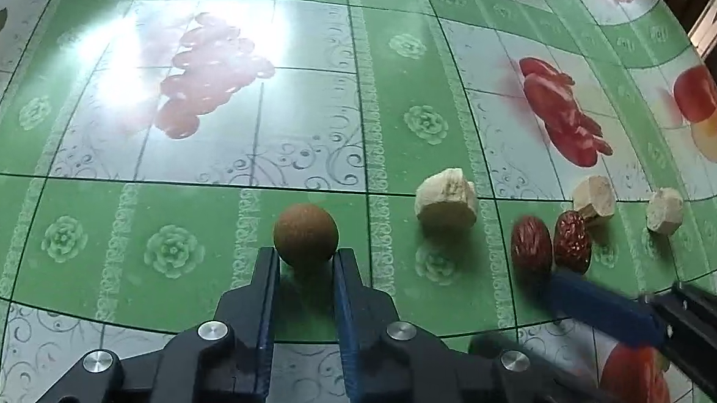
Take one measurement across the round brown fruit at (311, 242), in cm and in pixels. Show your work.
Physical span ≈ 2.2 cm
Edges: (284, 210), (326, 261)
Span in the image = √((326 - 284)² + (261 - 210)²) = 66 px
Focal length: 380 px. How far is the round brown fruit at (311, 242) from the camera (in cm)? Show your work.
Depth = focal length × physical span / span in the image = 380 × 2.2 / 66 = 12.7 cm
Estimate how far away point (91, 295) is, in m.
0.12
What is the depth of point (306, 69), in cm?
18.8
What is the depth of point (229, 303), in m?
0.09
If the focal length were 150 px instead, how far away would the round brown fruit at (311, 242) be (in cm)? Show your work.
Depth = focal length × physical span / span in the image = 150 × 2.2 / 66 = 5.0 cm
